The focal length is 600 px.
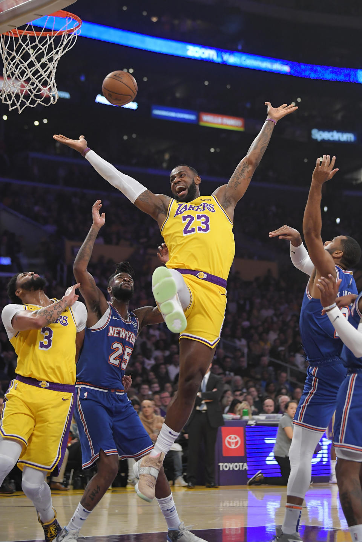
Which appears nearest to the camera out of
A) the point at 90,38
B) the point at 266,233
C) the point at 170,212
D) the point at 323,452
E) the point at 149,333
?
the point at 170,212

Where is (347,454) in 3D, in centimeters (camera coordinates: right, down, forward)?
(111, 123, 398)

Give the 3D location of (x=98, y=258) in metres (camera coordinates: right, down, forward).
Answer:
(-2.80, -0.42, 20.30)

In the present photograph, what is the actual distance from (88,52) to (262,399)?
17229 millimetres

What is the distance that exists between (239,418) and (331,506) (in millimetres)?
3954

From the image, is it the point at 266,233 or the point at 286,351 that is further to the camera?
the point at 266,233

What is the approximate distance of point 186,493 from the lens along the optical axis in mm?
9664

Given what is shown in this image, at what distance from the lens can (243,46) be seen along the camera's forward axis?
28281 mm

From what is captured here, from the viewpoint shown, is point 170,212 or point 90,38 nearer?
point 170,212

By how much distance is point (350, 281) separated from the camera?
514 centimetres

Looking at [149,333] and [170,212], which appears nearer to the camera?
[170,212]

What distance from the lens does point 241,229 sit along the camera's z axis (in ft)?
87.5

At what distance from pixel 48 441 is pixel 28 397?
1.33 ft

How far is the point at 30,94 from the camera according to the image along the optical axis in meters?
6.64

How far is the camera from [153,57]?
25375 mm

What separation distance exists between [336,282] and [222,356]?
1418 cm

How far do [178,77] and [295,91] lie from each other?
18.5 feet

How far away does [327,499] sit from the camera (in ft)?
29.5

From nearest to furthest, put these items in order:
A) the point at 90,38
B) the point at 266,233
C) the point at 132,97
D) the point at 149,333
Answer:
the point at 132,97, the point at 149,333, the point at 90,38, the point at 266,233

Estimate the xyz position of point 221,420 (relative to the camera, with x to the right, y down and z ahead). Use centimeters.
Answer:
(72, 269, 1073)

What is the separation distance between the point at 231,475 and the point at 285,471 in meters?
1.02

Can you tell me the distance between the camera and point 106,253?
21.3 m

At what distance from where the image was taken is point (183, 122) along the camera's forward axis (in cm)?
2759
